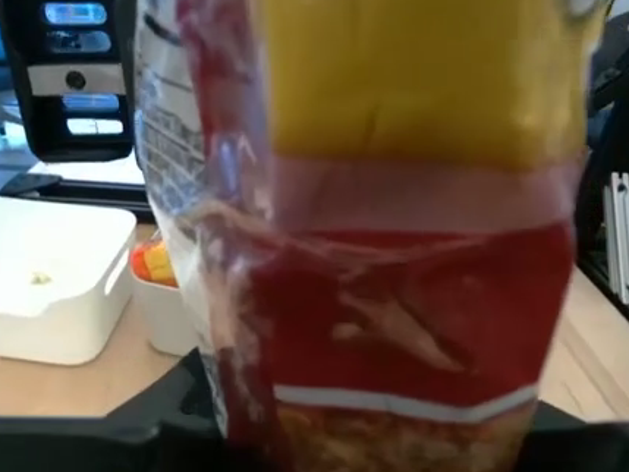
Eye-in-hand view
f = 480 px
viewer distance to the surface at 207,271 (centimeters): 6
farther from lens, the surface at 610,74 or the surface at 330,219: surface at 610,74
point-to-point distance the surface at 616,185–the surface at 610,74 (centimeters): 13
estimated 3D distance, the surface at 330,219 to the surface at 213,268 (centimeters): 2
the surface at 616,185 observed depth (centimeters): 59
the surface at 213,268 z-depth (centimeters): 6
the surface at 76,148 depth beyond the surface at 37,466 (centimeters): 13
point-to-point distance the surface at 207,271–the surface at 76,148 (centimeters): 13
